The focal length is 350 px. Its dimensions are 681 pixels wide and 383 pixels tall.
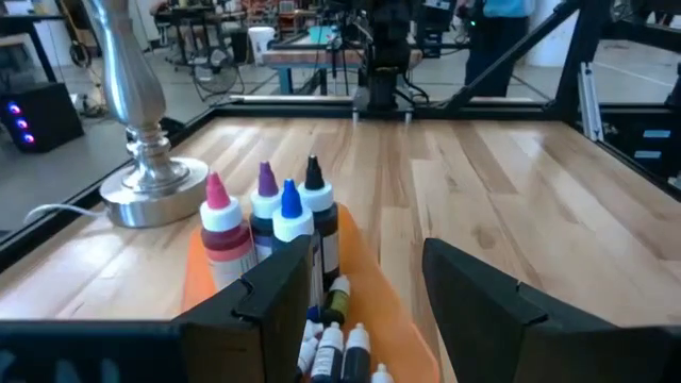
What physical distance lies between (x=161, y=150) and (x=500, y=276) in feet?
1.403

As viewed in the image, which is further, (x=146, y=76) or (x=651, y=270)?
(x=146, y=76)

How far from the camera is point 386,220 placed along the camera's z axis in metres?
0.401

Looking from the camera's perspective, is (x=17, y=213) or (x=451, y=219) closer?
(x=451, y=219)

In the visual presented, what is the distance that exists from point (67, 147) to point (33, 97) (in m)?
0.496

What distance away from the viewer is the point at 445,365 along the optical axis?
0.786ft

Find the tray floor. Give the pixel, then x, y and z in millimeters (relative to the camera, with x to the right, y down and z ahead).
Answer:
(375, 302), at (26, 88, 281)

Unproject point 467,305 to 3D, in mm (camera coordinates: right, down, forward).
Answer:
(29, 25, 79)

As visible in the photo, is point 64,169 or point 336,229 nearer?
point 336,229

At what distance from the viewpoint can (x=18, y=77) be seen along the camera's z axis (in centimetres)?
360.8

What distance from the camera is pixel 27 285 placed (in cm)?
31.9

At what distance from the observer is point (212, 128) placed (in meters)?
0.722

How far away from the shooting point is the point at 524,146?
0.592 metres

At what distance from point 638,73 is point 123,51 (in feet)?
14.635

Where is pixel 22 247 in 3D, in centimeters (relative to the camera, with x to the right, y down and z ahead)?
(-33.3, 5.5, 35.6)

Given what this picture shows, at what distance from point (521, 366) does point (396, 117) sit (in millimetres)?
704

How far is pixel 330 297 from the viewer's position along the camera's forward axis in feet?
0.903

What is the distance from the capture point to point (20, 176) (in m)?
2.786
